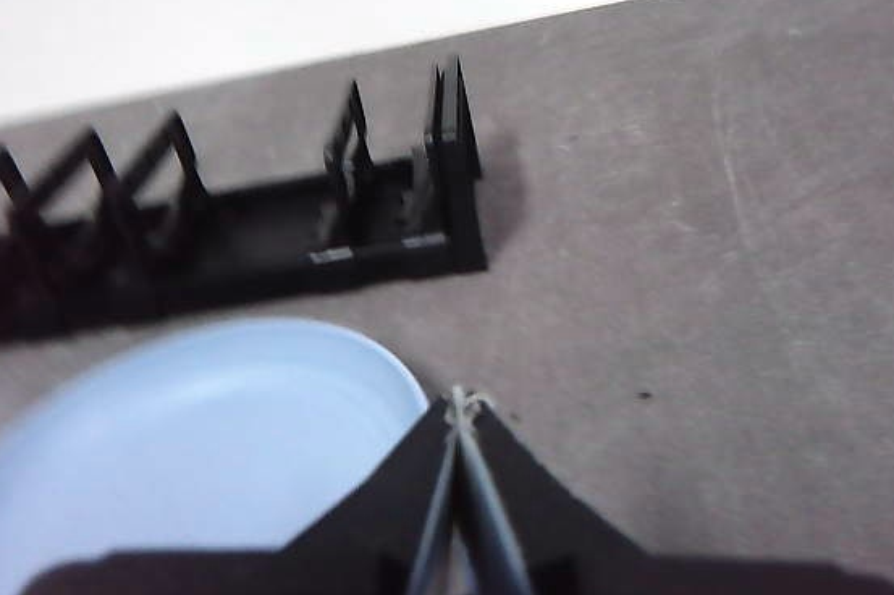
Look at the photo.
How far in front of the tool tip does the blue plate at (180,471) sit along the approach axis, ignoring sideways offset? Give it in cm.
~13.9 centimetres
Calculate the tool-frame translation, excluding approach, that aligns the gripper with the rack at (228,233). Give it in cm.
left 14.6 centimetres, down 6.9 centimetres
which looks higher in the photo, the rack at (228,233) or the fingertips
the rack at (228,233)
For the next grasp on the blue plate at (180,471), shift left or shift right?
left
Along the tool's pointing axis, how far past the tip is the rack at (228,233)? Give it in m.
~0.317 metres
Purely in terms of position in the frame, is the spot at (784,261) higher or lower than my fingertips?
higher
